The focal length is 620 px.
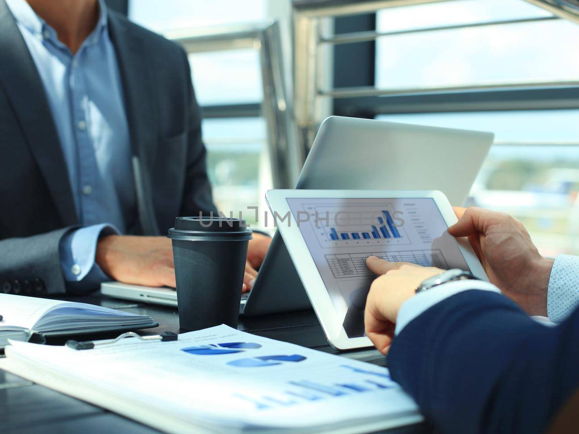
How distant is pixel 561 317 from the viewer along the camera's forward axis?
78cm

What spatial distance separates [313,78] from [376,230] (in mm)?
1105

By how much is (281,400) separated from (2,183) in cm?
105

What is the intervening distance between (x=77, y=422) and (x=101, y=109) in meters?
1.15

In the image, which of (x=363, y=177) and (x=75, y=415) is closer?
(x=75, y=415)

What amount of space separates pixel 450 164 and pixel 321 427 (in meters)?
0.63

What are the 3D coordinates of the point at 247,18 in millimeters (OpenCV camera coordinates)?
(-204, -972, 3022)

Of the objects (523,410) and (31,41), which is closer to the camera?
(523,410)

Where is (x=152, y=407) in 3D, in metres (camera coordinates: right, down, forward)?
(-0.09, 0.12, 0.40)

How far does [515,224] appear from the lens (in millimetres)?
848

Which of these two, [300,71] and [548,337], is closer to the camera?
[548,337]

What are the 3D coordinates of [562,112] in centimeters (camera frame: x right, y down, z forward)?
(90, -34, 202)

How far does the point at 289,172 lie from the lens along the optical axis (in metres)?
1.83

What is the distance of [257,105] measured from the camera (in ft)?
9.32

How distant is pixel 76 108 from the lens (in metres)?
1.40

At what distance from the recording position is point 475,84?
1.58 meters

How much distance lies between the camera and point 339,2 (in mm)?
1559

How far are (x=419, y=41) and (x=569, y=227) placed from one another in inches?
94.2

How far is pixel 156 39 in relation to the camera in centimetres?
160

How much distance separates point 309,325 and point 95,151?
863 millimetres

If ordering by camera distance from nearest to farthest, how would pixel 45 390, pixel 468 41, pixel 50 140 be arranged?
pixel 45 390
pixel 50 140
pixel 468 41

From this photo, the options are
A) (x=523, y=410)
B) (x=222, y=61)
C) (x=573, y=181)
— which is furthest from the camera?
(x=573, y=181)

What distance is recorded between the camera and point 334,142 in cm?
71
